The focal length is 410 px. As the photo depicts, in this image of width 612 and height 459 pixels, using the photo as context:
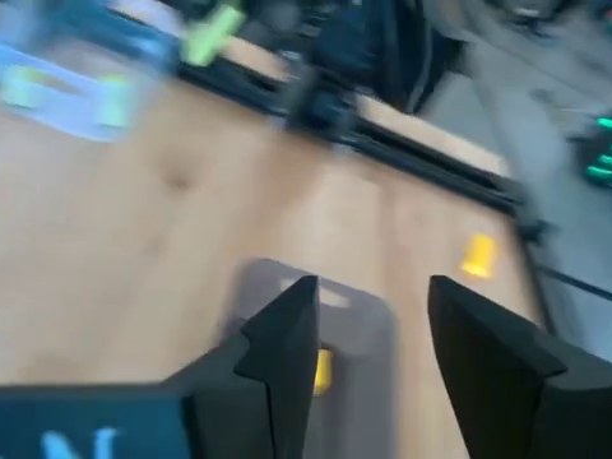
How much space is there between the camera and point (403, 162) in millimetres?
649

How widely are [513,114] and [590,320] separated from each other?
201.8 centimetres

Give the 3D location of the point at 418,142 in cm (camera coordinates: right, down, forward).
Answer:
(19.5, -15.1, 69.7)

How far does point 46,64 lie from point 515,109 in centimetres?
380.1

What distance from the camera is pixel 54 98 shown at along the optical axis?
1.448ft

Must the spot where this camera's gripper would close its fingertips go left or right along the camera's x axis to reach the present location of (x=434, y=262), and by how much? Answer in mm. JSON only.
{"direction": "right", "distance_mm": 152}

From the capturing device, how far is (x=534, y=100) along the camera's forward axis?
3753mm

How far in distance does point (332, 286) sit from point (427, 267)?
21.2 centimetres

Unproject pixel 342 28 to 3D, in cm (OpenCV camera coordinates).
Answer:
(4.9, -26.7, 54.3)

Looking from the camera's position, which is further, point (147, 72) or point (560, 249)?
point (560, 249)

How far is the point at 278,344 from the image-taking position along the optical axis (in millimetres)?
68

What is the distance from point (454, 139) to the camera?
78.2cm

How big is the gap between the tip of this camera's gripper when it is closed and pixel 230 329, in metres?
0.30

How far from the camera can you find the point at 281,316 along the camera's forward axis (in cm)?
8.0

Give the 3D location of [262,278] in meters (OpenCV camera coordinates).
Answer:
(-0.038, 0.043, 0.365)

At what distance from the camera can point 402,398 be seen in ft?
1.30

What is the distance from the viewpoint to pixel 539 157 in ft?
9.96

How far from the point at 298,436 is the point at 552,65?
17.483ft

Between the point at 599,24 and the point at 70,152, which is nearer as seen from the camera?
the point at 70,152

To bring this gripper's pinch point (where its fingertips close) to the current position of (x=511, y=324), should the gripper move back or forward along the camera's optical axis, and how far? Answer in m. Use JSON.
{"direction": "back", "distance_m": 0.034}

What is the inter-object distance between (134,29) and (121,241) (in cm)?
31.8

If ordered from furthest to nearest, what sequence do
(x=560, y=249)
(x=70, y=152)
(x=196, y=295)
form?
(x=560, y=249), (x=70, y=152), (x=196, y=295)

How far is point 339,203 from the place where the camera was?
0.55 metres

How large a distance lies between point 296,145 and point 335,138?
65mm

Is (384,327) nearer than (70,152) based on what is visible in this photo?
Yes

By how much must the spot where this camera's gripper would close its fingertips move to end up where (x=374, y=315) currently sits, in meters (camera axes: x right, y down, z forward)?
(0.042, 0.060, 0.263)

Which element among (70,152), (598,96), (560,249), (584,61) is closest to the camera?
(70,152)
